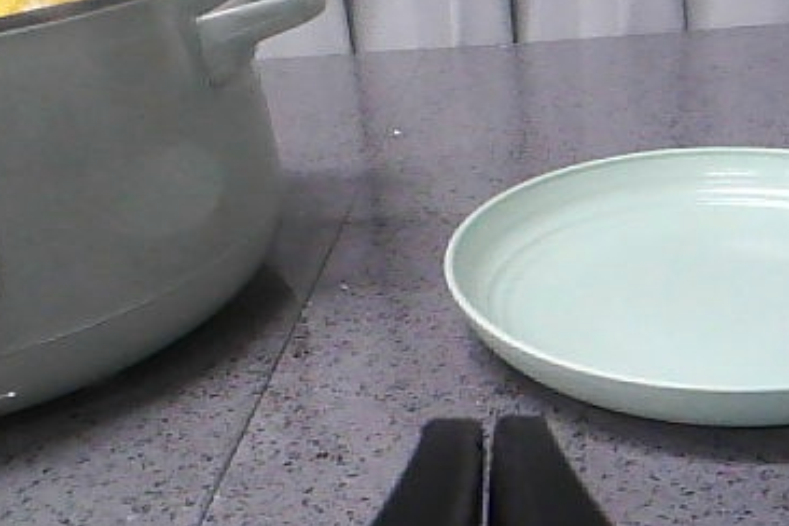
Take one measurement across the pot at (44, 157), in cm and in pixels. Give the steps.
True size: about 12.0 cm
Edges: (5, 17), (107, 376)
Apparent size = sqrt((107 - 5)^2 + (376 - 17)^2) = 373 px
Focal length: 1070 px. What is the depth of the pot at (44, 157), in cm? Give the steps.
Depth = focal length * true size / apparent size = 1070 * 12.0 / 373 = 34.4 cm
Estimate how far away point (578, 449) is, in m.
0.322
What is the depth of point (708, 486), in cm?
30.2
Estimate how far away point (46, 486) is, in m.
0.331
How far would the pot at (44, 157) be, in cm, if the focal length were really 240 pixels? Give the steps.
Depth = focal length * true size / apparent size = 240 * 12.0 / 373 = 7.7 cm
